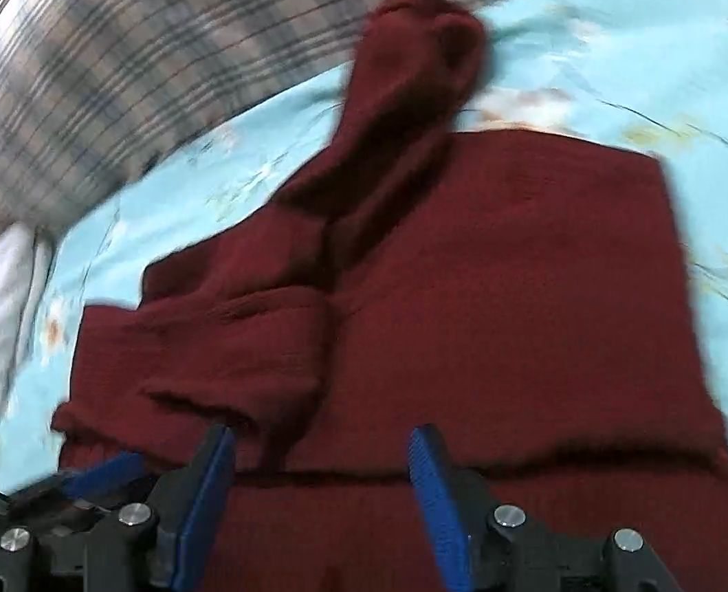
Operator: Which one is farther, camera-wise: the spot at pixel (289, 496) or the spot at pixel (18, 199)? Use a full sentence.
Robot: For the spot at pixel (289, 496) versus the spot at pixel (18, 199), the deeper object is the spot at pixel (18, 199).
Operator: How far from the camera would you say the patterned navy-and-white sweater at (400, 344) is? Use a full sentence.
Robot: I'd need a view that shows the patterned navy-and-white sweater, and this one doesn't.
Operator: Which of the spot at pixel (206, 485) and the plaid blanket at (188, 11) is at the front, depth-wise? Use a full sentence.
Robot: Checking the spot at pixel (206, 485) against the plaid blanket at (188, 11), the one with less depth is the spot at pixel (206, 485).
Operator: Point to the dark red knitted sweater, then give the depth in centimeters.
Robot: (498, 300), 21.0 cm
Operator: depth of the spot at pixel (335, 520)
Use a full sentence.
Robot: Relative to the camera, the spot at pixel (335, 520) sits at a depth of 18.1 cm.
